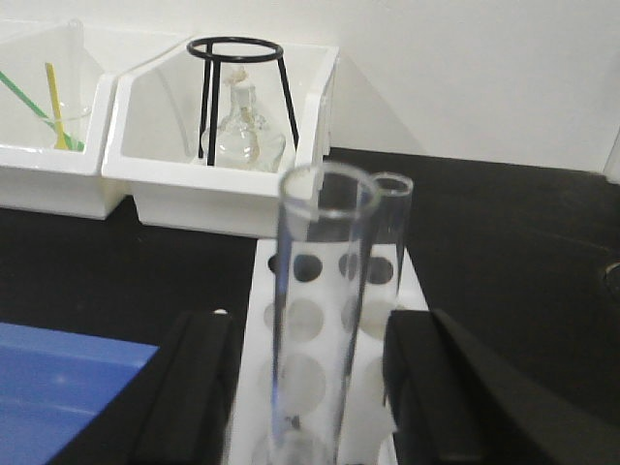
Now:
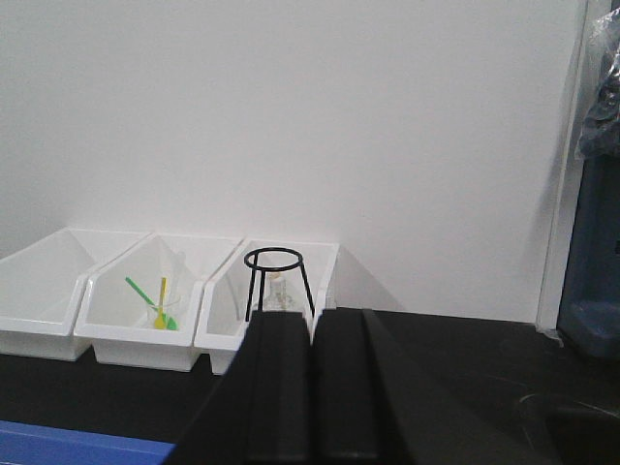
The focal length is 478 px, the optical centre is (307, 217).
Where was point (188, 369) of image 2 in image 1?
[102, 216]
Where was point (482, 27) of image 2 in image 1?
out of view
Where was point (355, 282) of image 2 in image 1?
[357, 109]
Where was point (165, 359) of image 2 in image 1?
[62, 199]
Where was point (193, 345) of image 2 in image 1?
[100, 173]
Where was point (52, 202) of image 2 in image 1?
out of view
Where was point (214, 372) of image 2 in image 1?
[142, 220]
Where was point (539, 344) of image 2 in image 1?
[615, 198]
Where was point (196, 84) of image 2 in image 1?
out of view
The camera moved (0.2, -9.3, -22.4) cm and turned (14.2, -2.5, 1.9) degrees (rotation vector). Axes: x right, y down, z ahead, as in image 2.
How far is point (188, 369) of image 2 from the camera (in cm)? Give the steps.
Match in image 1: (102, 216)
Lens distortion: small
With the camera's turn undone = (102, 216) rotated by (-14.2, 2.5, -1.9) degrees = (122, 342)
Disparity in x = 122 - 188 = -66 px
Pixels from centre = 122 - 307 = -185 px
Depth = (focal length * move right - pixels from centre * move ahead) / disparity = (478 * 0.2 - (-185) * (-22.4)) / (-66) = (95.6 - 4144) / (-66) = -4048.4 / (-66) = 61.3 cm
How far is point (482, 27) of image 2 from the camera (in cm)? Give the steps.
Match in image 1: out of view, so can't triangulate
Estimated depth ~ 64.4 cm
